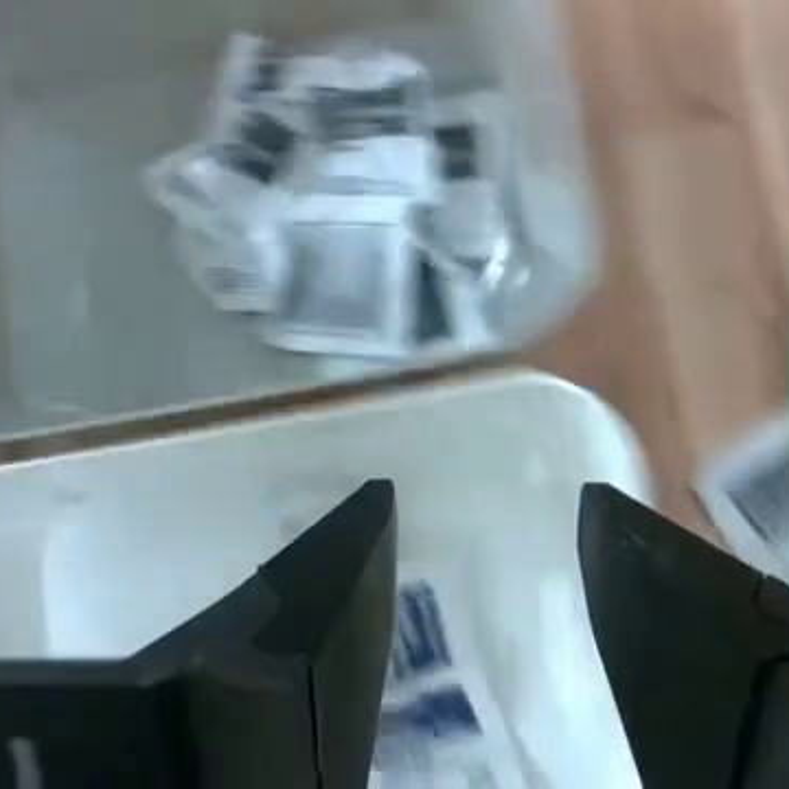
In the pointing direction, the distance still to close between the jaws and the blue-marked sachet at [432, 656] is 78 mm.
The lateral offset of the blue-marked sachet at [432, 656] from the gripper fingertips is 12 mm to the left.
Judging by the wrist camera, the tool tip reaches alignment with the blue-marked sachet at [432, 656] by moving down.
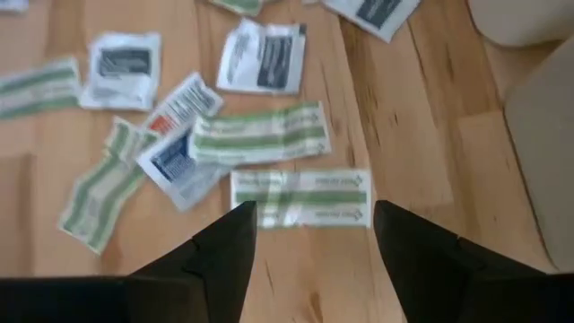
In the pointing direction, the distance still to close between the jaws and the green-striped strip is 60 mm.
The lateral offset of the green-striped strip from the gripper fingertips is 6 mm to the left.
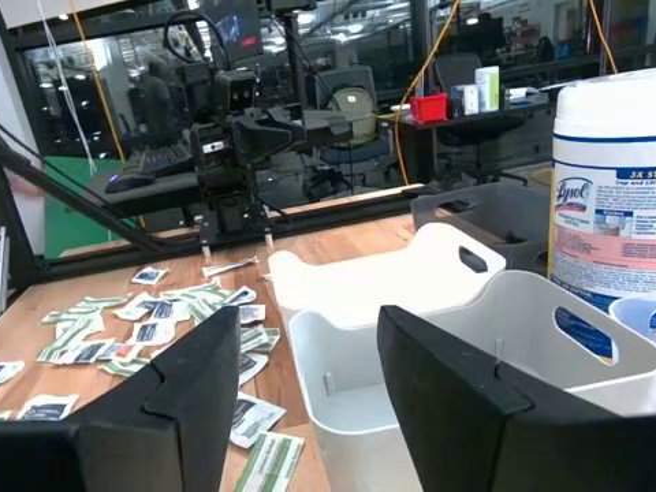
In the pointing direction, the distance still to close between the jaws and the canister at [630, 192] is 183 mm.
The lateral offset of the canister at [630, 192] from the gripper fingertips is 219 mm to the right.
